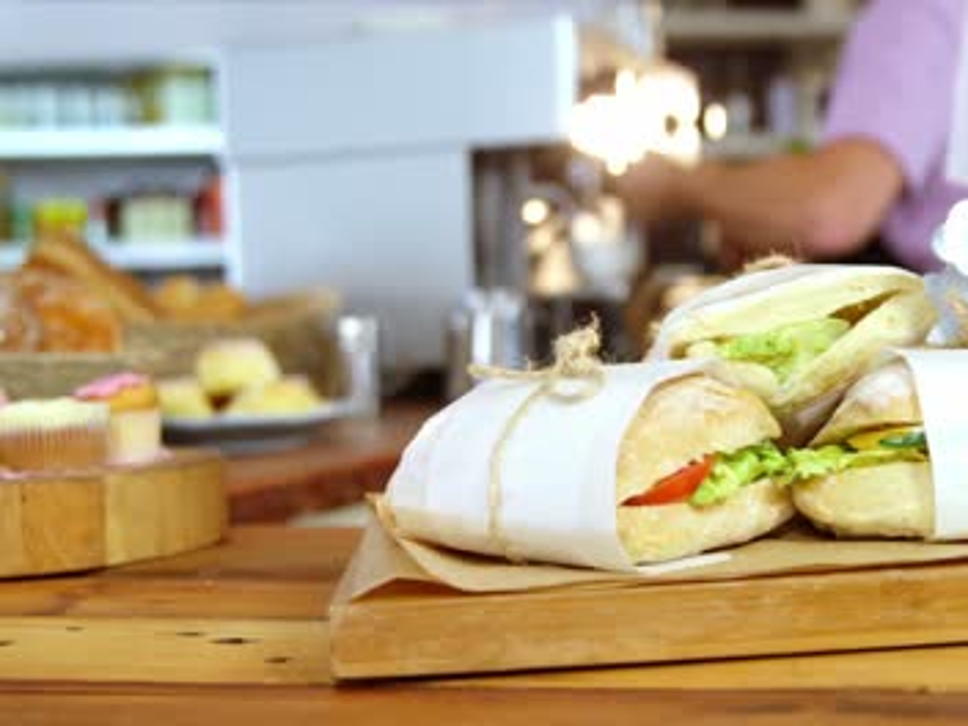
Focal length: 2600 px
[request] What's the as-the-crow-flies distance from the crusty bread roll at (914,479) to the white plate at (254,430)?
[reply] 121.5 cm
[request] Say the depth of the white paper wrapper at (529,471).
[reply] 94.4 cm
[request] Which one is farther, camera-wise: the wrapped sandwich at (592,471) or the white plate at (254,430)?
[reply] the white plate
